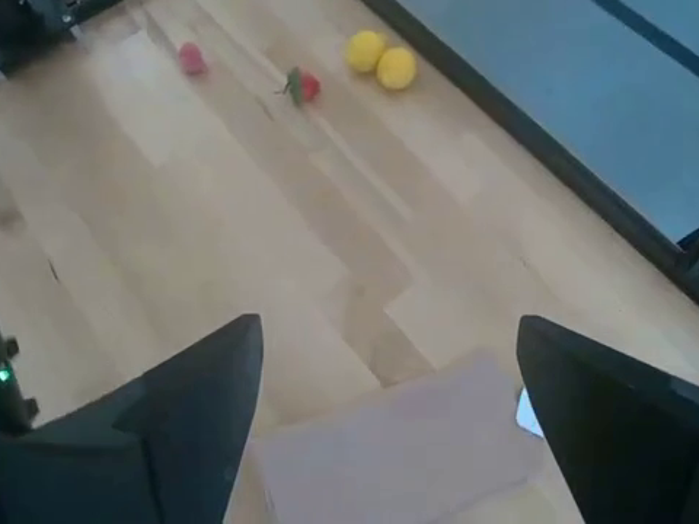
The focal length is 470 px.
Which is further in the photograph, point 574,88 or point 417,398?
point 574,88

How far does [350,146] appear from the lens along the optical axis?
533 mm

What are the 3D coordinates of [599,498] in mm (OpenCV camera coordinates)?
(42, 40, 78)

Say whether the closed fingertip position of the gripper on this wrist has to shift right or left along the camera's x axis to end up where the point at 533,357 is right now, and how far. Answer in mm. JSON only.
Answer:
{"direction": "right", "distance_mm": 27}

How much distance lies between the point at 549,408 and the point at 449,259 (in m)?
0.393

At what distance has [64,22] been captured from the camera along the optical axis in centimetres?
59.7

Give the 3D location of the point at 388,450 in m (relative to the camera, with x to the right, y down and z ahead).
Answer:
(0.034, 0.164, 0.408)

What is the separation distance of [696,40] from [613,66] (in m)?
0.316

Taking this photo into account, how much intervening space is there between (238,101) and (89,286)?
26.6 cm

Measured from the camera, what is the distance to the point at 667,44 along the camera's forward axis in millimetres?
1670

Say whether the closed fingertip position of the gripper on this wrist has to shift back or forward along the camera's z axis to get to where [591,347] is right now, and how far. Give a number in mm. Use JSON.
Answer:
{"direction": "back", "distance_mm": 24}

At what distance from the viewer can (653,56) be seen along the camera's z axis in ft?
5.433

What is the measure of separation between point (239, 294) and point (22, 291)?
228 mm

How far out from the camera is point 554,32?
5.639ft

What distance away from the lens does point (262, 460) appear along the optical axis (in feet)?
1.343

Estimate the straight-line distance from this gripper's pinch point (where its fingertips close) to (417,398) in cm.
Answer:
33.8

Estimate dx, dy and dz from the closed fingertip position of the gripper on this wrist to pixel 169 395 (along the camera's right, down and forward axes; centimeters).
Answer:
(-3.8, 0.1, -4.2)

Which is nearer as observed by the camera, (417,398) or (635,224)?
(417,398)

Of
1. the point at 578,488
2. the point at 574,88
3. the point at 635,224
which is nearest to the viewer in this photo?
the point at 578,488

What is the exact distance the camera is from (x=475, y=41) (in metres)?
1.720

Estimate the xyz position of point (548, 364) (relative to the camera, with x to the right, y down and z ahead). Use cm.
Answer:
(4.0, 2.0, 9.3)

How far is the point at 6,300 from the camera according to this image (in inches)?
19.17

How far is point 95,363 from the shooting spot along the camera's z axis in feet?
1.506

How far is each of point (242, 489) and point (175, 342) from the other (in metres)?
0.152

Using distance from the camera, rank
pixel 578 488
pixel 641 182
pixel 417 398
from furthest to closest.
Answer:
pixel 641 182
pixel 417 398
pixel 578 488

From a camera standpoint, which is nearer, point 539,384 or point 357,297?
point 539,384

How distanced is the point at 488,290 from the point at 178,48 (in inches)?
18.95
